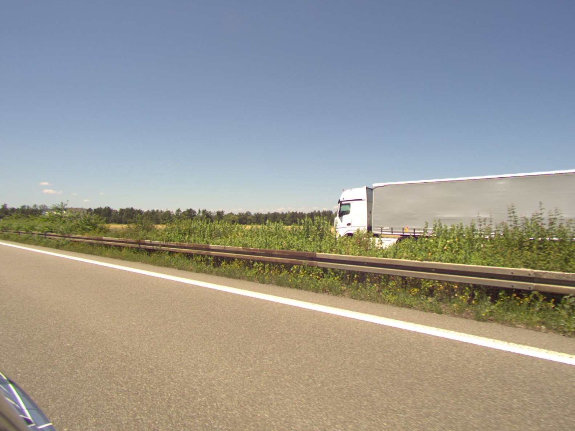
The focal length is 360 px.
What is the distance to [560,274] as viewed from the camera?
478 cm

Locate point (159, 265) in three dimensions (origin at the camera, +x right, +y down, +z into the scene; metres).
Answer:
(-4.00, 1.53, 11.57)

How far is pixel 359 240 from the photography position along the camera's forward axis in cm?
852

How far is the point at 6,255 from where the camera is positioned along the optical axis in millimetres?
16492

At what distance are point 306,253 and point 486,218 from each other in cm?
396

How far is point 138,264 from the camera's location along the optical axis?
39.6 feet

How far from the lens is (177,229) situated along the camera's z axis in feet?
41.0

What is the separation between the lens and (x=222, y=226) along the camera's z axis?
13.0 metres

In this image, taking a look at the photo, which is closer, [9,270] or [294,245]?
[294,245]

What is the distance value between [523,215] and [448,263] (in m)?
1.52

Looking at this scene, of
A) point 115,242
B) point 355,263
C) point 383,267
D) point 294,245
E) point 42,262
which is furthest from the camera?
point 115,242

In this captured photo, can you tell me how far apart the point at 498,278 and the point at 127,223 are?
581 inches

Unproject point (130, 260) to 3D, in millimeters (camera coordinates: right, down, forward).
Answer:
(-5435, 1530, 12858)

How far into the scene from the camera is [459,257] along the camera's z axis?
6.83 meters

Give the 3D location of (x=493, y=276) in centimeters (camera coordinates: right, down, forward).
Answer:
(316, 91, 542)

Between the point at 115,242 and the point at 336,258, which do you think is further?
the point at 115,242

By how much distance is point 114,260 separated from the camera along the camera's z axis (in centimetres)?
1367

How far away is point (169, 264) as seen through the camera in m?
11.3

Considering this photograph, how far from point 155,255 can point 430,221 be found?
9162 mm

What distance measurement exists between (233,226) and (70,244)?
11566mm

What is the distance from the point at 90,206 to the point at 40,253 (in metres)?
48.2

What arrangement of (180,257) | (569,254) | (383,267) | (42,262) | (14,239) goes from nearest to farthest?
(569,254) → (383,267) → (180,257) → (42,262) → (14,239)

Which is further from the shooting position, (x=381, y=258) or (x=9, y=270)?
(x=9, y=270)
